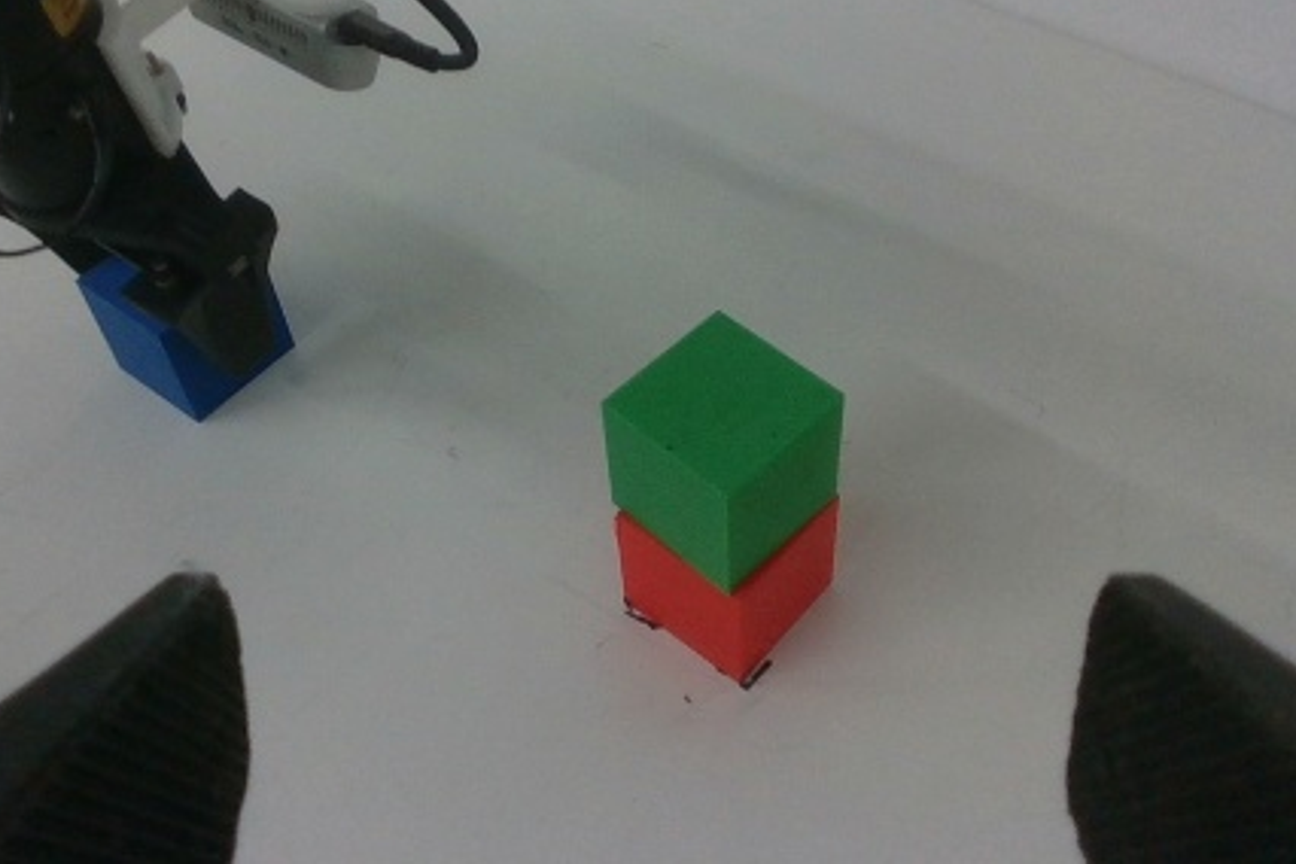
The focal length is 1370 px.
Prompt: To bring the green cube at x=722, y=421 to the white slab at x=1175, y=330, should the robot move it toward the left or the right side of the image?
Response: Right.

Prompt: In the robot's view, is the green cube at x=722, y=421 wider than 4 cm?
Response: Yes.

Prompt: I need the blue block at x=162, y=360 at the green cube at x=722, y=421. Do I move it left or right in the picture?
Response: Right.

